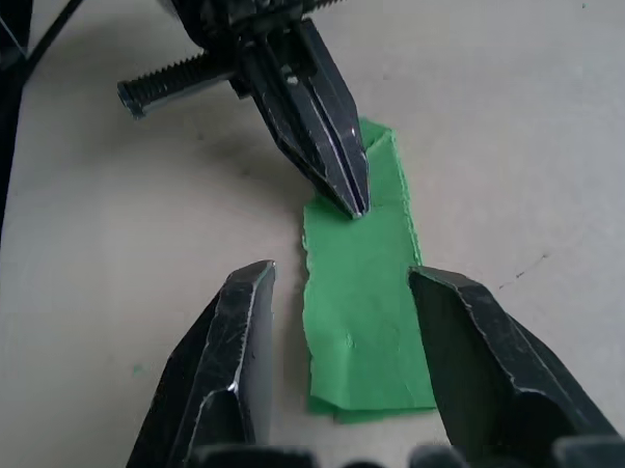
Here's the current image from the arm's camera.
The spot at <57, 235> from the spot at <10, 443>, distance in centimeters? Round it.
8 cm
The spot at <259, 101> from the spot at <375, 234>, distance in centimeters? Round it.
7 cm
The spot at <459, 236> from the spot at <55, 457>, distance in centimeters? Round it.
15 cm
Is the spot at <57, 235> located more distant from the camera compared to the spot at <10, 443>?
yep
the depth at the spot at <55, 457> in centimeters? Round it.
12 cm
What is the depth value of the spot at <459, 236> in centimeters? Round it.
14 cm
